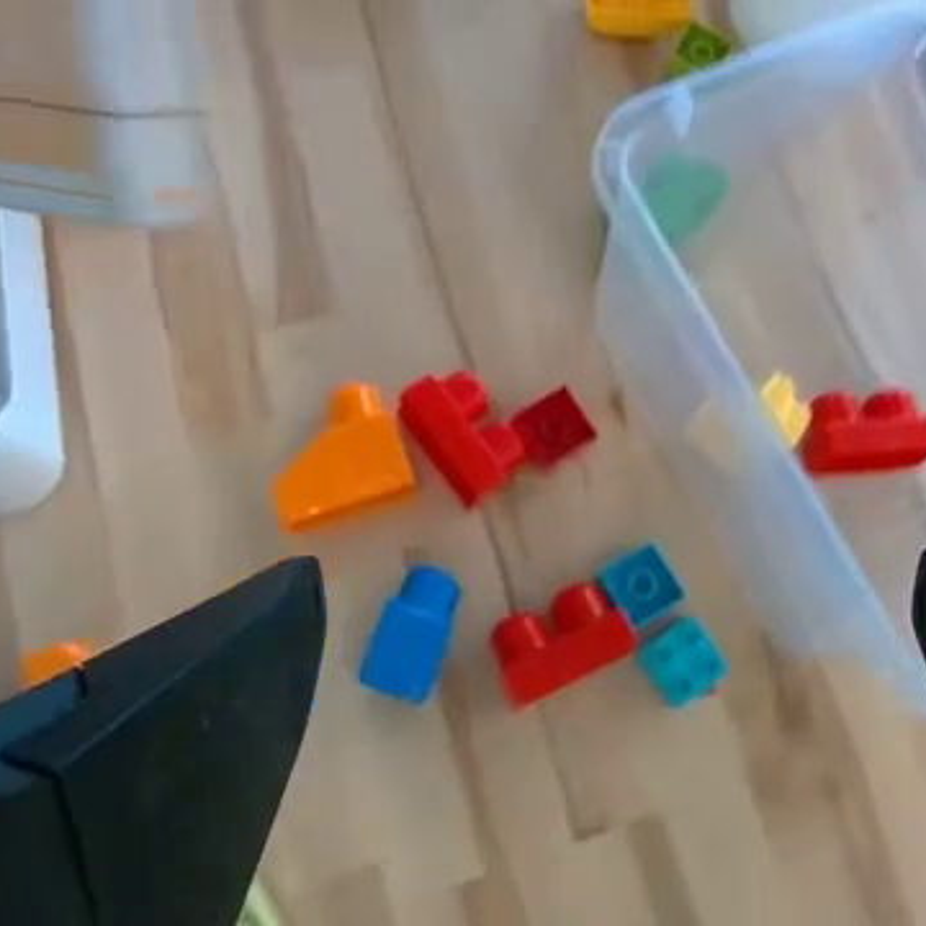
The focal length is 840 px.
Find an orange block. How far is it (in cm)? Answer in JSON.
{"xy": [340, 459], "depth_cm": 38.9}
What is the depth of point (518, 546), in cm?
42.1
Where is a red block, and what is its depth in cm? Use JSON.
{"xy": [873, 428], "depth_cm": 42.4}
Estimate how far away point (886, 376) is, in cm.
47.2
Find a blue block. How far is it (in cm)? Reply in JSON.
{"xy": [415, 631], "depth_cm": 37.3}
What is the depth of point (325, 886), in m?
0.371
